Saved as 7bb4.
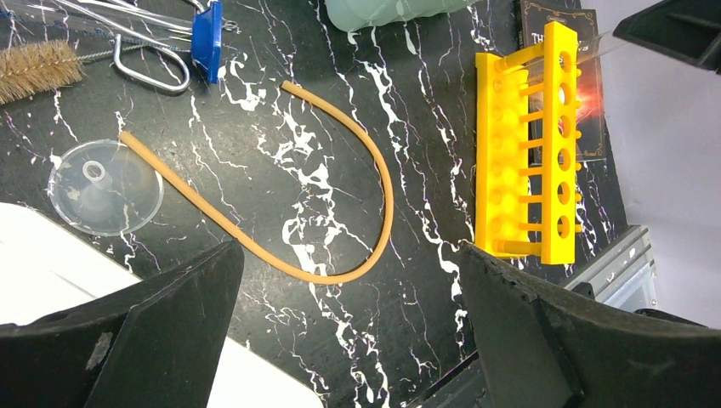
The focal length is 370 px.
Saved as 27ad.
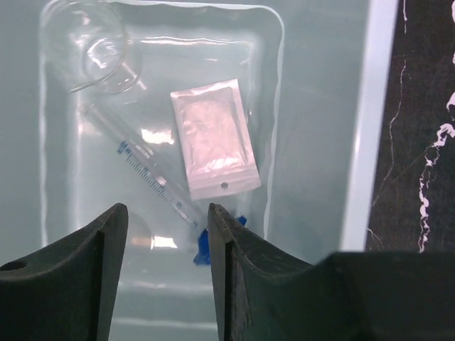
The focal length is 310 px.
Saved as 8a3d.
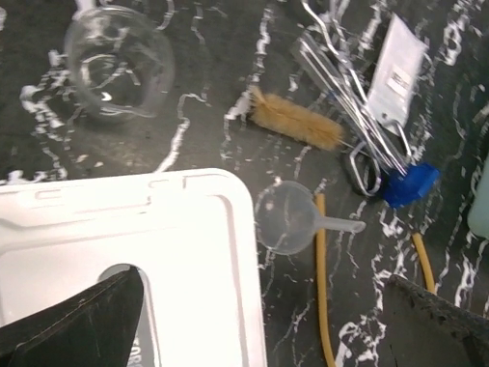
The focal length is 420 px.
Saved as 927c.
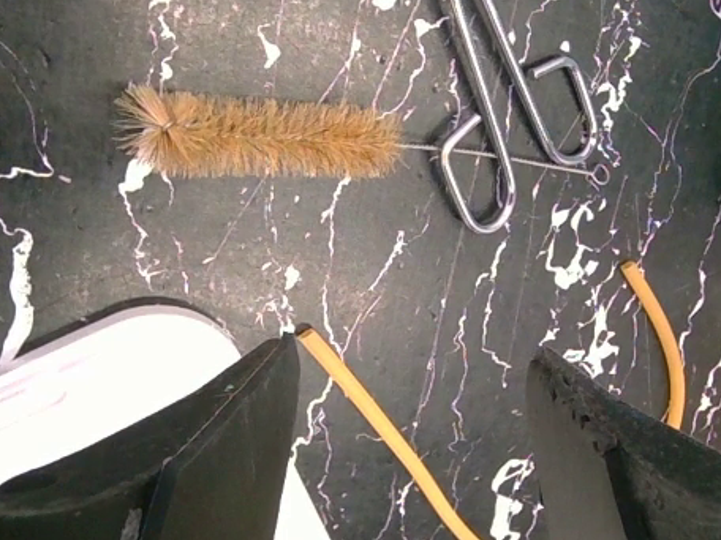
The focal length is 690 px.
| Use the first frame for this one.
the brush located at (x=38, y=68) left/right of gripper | Left. |
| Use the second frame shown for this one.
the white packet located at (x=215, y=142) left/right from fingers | Right: 3.9 cm. |
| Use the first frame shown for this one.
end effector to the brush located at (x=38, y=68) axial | 11.6 cm. |
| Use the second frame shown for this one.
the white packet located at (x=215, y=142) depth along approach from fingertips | 11.5 cm. |
